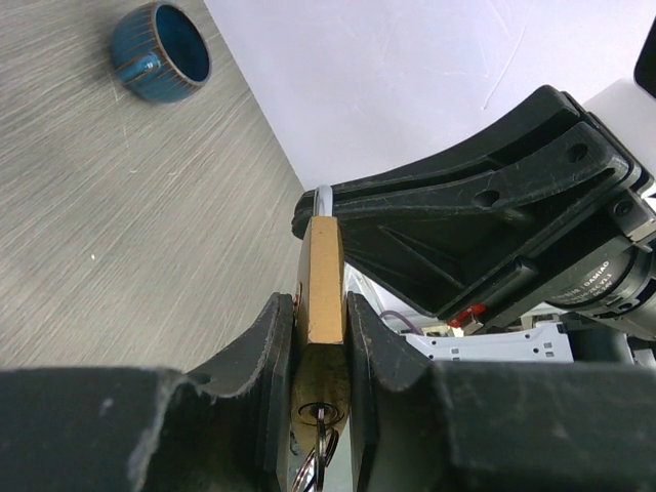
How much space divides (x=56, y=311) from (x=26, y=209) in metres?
0.076

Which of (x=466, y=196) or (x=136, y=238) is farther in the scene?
(x=136, y=238)

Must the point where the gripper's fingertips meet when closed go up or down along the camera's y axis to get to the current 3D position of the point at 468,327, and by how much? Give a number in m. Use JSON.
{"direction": "down", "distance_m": 0.021}

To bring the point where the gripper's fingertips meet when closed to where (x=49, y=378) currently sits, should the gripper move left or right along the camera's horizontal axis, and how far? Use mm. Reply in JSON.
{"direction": "left", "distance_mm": 20}

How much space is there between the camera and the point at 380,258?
0.187 metres

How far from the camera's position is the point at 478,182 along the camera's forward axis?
0.515ft

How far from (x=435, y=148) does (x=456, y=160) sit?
508mm

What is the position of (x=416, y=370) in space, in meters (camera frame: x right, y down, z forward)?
(0.016, 0.023, 0.075)

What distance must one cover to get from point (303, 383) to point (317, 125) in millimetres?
598

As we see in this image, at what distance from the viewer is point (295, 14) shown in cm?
56.3

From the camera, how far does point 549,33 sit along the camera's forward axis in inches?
20.30

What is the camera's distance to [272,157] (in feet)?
2.042

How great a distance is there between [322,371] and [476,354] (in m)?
0.453

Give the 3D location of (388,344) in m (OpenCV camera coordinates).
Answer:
(0.014, 0.022, 0.091)

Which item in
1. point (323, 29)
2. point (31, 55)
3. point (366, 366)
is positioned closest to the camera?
point (366, 366)

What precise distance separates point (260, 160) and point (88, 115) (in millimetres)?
267

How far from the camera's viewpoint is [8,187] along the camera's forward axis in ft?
0.911

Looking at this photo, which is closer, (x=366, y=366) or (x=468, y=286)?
(x=366, y=366)

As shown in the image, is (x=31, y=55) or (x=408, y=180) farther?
(x=31, y=55)

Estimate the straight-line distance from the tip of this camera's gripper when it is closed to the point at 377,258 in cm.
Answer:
4.8

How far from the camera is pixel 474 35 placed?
0.535 m

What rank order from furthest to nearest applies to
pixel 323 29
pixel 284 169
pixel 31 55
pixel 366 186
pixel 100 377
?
pixel 284 169 → pixel 323 29 → pixel 31 55 → pixel 366 186 → pixel 100 377

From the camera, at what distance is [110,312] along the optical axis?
329 mm

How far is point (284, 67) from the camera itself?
0.610m

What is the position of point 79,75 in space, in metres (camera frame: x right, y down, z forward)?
(-0.216, -0.150, 0.345)

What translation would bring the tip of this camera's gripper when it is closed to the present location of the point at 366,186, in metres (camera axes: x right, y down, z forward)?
(0.020, -0.045, 0.026)
